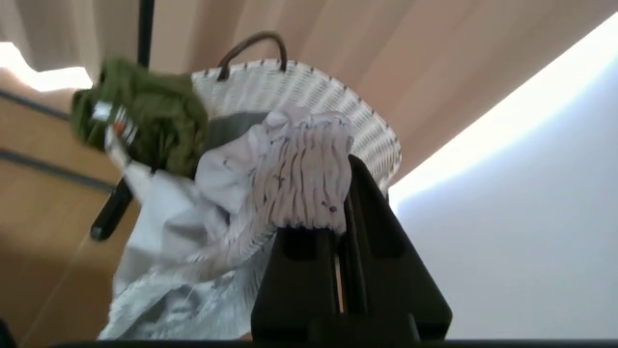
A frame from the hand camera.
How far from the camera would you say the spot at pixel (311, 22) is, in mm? 733 mm.
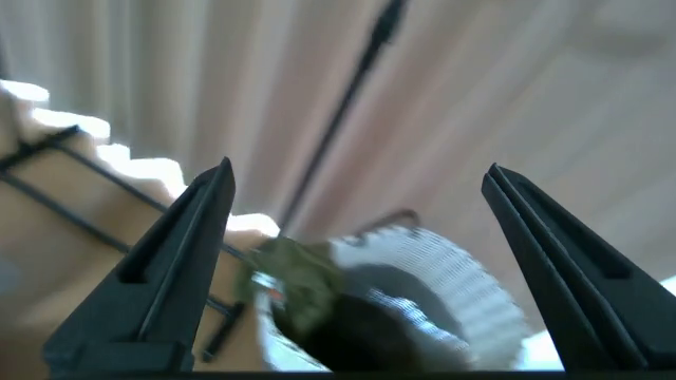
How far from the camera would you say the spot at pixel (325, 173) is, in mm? 907 mm.
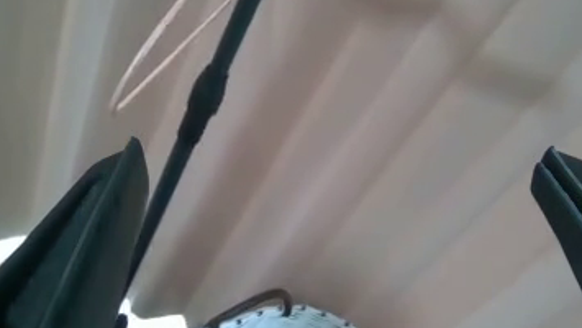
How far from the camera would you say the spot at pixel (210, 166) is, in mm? 907 mm.
